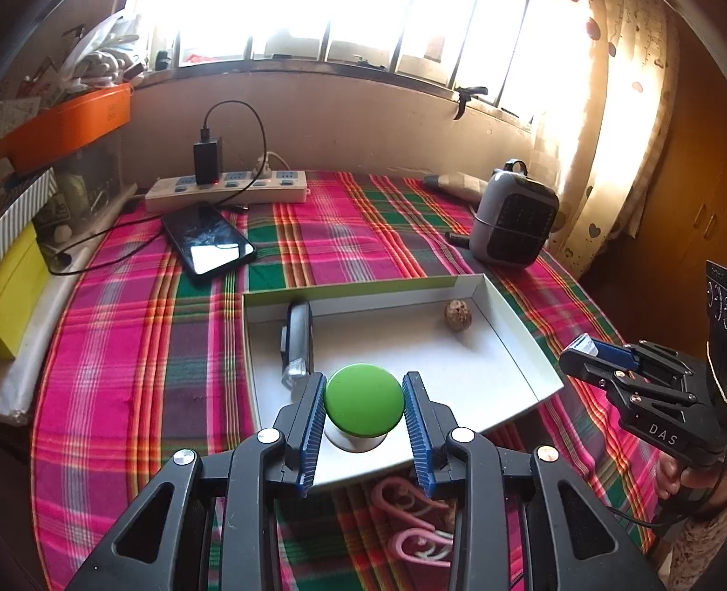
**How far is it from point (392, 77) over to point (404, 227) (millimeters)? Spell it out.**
Three hundred thirty-two millimetres

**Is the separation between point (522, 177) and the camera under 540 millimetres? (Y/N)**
Y

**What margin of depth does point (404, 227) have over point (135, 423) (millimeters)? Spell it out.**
Two hundred sixty-four millimetres

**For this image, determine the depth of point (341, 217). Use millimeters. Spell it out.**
Three hundred ninety-four millimetres

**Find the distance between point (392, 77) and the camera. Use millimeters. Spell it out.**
Four hundred forty-four millimetres

